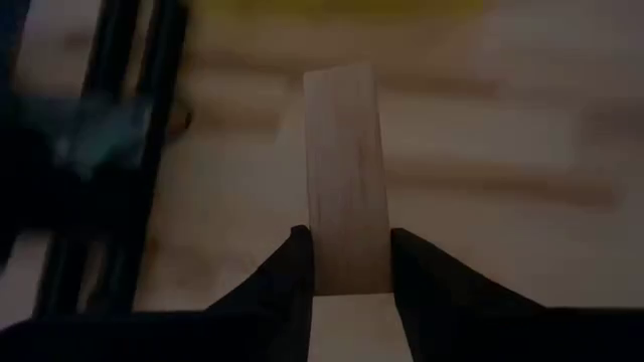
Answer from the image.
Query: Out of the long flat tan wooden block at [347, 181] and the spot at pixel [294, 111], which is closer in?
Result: The long flat tan wooden block at [347, 181] is the nearer one.
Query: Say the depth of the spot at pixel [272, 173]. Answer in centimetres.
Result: It's roughly 25.4 centimetres from the lens.
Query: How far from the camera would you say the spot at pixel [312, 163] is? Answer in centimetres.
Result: 10.7 centimetres.
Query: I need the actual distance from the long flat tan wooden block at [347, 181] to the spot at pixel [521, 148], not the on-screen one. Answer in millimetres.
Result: About 172 millimetres apart.
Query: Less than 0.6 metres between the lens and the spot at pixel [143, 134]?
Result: Yes
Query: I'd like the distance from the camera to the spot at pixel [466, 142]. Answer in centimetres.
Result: I'd say 22.6 centimetres.
